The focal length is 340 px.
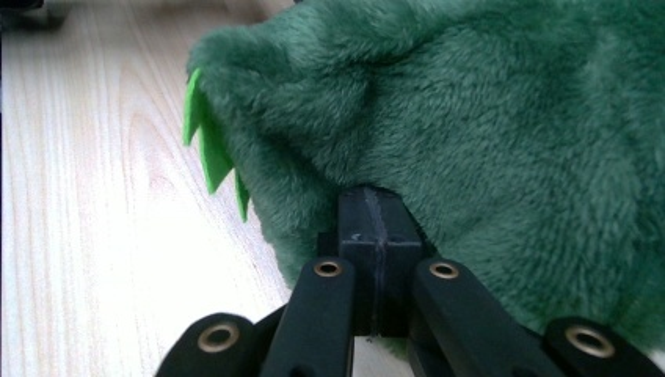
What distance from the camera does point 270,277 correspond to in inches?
4.85

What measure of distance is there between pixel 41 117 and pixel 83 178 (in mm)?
59

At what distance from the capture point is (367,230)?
0.079 meters

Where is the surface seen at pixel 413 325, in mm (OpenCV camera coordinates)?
(18, 30, 73)

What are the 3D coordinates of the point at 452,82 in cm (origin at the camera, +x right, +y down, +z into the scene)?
(3.7, -3.2, 10.4)

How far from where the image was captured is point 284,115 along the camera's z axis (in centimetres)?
10.2

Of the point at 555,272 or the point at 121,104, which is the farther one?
the point at 121,104

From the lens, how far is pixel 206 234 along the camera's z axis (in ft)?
0.442

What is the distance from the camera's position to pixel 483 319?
5.6cm

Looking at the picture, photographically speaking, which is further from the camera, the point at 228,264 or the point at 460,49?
the point at 228,264

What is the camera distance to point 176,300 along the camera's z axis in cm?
12.4

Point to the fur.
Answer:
[502, 134]

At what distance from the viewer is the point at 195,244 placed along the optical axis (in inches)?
5.26

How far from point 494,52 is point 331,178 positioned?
0.063m

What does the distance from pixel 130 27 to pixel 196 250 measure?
0.543ft

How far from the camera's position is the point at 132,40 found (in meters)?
0.206

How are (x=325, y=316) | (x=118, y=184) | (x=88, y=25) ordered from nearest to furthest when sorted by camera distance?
(x=325, y=316)
(x=118, y=184)
(x=88, y=25)
